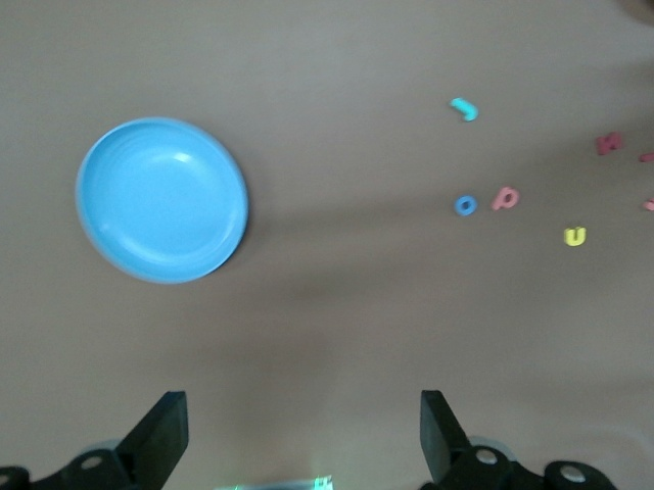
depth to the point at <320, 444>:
61.6cm.
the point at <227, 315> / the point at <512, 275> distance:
39.7cm.
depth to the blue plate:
48.9cm.
